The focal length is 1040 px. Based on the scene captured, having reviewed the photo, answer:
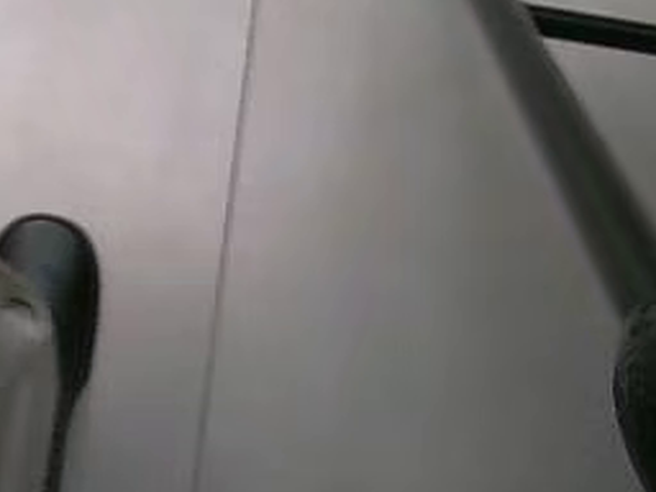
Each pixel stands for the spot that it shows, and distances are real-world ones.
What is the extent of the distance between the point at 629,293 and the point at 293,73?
1.178ft

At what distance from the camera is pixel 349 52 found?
2.074ft

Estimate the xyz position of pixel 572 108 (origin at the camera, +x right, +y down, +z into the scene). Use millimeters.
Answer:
(88, -50, 390)

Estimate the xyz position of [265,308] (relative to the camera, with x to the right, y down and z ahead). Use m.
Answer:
(-0.039, 0.038, 0.636)

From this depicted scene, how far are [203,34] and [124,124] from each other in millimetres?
72

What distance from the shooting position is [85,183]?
2.008ft

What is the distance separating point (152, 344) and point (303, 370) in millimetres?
94

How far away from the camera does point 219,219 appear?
0.63 metres

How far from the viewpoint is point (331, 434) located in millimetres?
650

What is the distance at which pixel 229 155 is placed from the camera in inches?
24.59

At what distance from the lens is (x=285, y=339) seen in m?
0.64

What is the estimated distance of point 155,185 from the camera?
61.9 centimetres

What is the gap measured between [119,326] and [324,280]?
0.13 m

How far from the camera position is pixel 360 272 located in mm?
642

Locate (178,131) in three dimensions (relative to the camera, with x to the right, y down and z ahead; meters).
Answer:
(-0.091, -0.068, 0.619)

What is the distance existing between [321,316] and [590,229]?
322 millimetres

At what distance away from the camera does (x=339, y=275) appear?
64.1 cm
